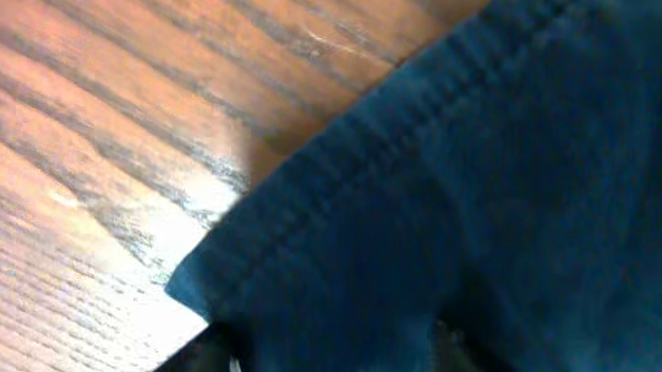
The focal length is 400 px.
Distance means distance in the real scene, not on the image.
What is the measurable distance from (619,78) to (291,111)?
0.216 feet

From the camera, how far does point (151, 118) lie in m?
0.09

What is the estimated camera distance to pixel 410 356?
0.09 m

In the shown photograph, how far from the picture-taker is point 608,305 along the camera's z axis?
87 mm

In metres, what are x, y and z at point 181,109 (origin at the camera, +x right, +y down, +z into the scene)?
(-0.032, -0.016, 0.086)

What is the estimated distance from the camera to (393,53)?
0.275 feet

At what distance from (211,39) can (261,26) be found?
0.036ft

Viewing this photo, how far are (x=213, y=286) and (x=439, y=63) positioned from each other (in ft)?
0.22

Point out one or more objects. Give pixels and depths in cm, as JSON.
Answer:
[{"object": "navy hem", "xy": [452, 187], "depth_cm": 8.3}]

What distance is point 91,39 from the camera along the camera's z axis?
0.08 metres

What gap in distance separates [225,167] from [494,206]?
5.9 centimetres

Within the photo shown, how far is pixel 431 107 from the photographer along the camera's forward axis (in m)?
0.08

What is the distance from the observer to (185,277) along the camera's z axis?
0.09 m

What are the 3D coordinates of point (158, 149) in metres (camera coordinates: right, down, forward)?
(-0.038, -0.008, 0.088)

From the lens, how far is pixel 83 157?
0.09 meters
